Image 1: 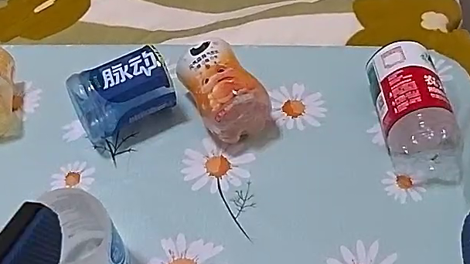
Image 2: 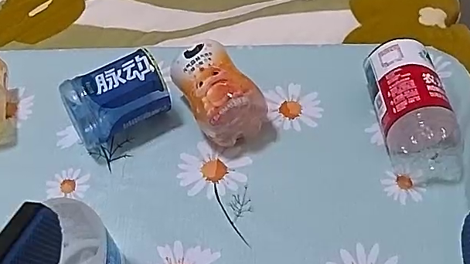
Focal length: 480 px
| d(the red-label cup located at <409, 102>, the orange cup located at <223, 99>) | 153 mm. |
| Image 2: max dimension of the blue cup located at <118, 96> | 86 mm. |
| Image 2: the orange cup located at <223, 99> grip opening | 55 mm. |
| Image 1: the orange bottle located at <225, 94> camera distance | 390 mm. |
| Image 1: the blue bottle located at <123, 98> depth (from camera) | 392 mm. |
